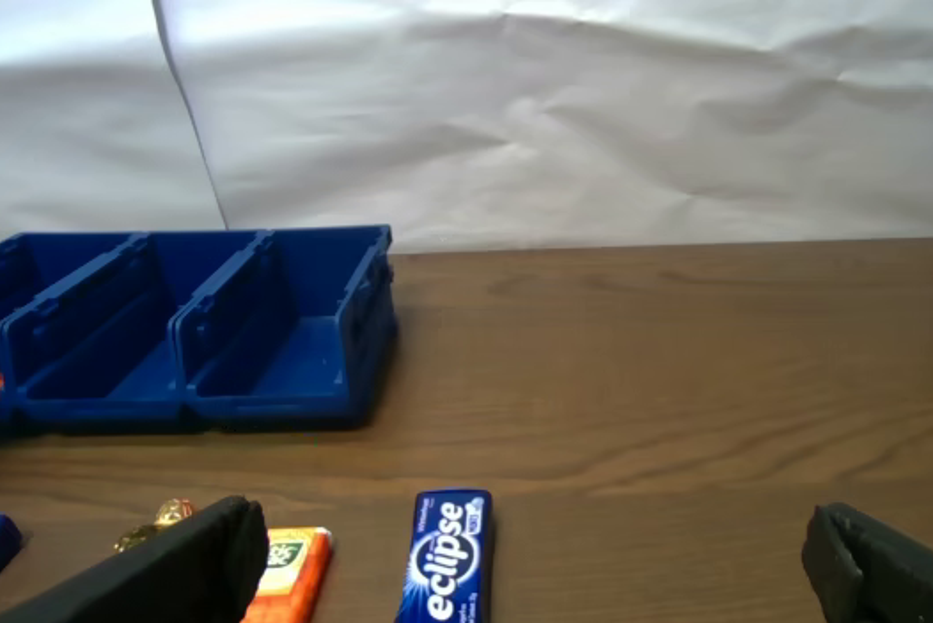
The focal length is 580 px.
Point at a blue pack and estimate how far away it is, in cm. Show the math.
Position in the image: (444, 609)
Opposite edges: (408, 561), (490, 565)
Apparent span = √((490 - 408)² + (565 - 561)²) = 82 px
Actual span ≈ 3.7 cm
Depth = focal length · actual span / apparent span = 580 · 3.7 / 82 = 26.2 cm
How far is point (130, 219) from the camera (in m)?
0.59
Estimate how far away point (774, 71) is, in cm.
54.6
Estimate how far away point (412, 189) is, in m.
0.58
